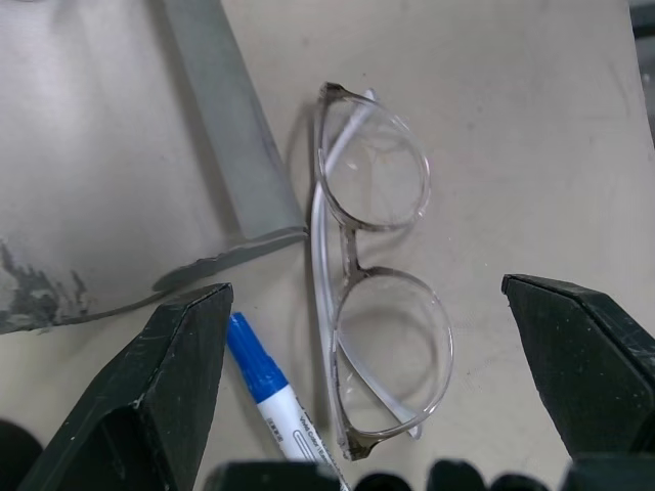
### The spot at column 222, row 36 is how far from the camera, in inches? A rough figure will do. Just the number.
6

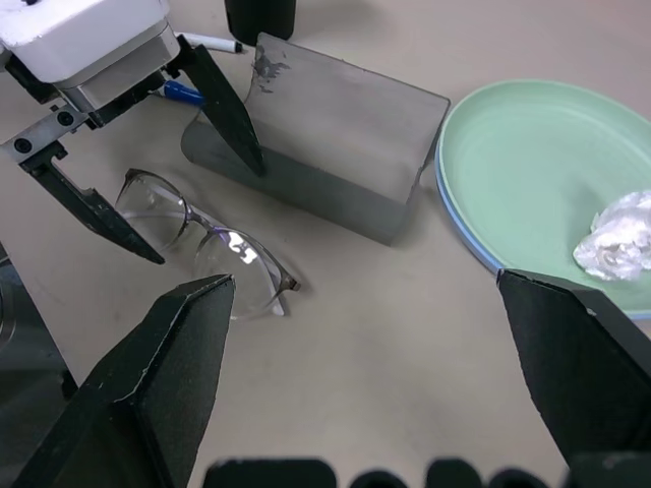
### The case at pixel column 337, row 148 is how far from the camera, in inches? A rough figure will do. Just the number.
10

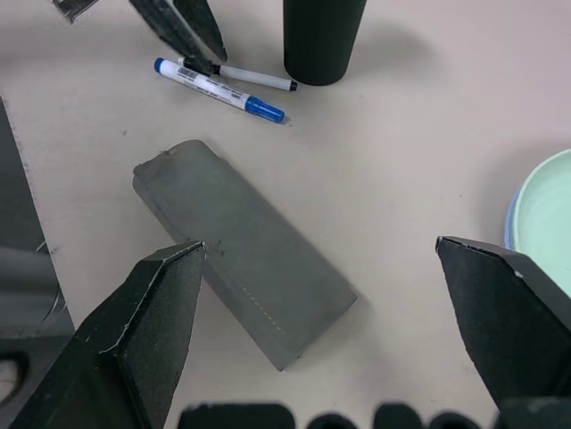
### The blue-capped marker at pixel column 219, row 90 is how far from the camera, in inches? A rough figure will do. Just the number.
11

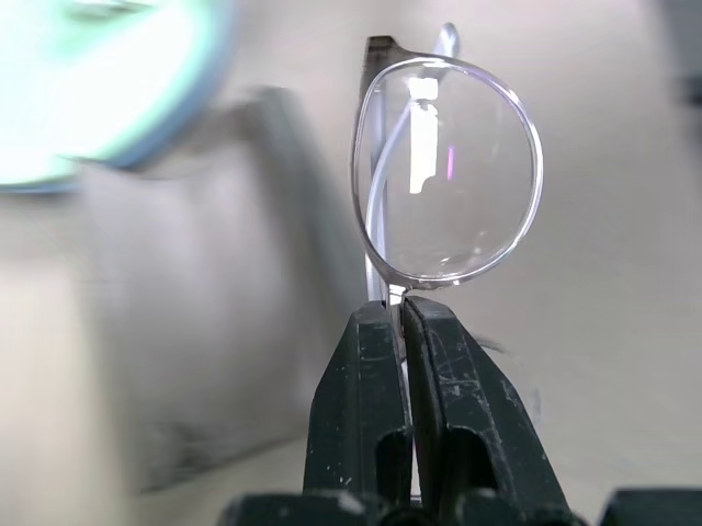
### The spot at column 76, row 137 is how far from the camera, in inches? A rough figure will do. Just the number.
9

